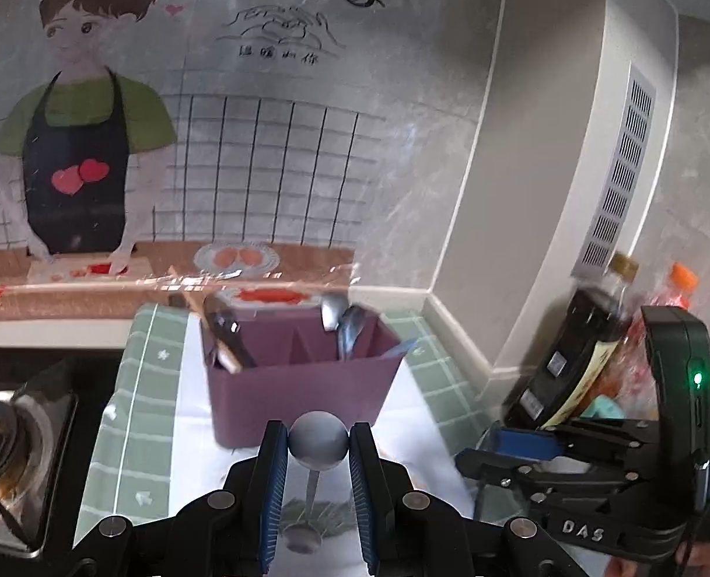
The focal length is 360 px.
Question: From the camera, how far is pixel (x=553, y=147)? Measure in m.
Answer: 0.350 metres or so.

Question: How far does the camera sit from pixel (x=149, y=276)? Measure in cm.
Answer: I'd estimate 44.2 centimetres.

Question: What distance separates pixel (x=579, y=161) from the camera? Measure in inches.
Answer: 12.5 inches.

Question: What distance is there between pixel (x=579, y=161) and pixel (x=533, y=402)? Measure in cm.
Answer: Roughly 28.8 centimetres in a straight line.

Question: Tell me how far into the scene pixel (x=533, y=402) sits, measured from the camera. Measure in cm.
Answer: It's roughly 39.2 centimetres from the lens.

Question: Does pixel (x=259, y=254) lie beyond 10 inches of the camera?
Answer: Yes

